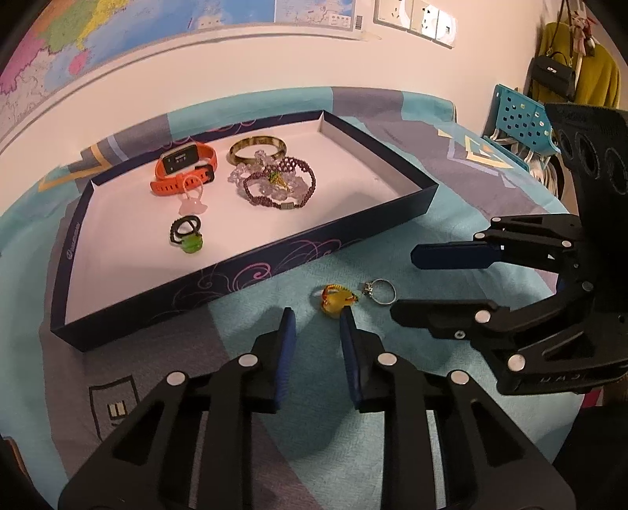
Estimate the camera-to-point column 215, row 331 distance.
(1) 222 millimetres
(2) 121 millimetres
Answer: (2)
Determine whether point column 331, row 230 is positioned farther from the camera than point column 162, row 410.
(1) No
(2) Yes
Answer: (2)
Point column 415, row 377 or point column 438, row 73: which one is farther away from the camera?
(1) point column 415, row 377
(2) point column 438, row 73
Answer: (2)
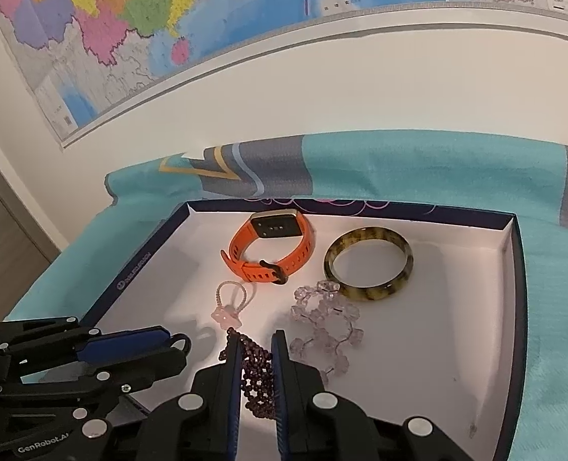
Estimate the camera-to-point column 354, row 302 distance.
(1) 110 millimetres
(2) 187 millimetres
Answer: (2)
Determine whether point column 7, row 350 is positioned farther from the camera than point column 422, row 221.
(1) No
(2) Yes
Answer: (1)
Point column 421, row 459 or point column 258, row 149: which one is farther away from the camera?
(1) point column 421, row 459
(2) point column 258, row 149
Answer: (2)
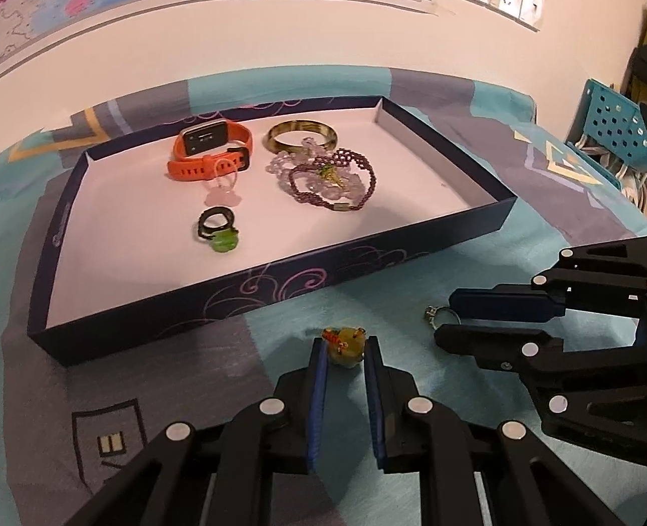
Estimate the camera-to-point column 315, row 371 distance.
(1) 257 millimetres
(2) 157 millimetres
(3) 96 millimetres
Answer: (3)
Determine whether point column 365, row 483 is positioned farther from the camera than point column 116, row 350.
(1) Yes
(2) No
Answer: (2)
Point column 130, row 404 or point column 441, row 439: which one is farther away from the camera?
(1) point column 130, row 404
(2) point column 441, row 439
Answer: (1)
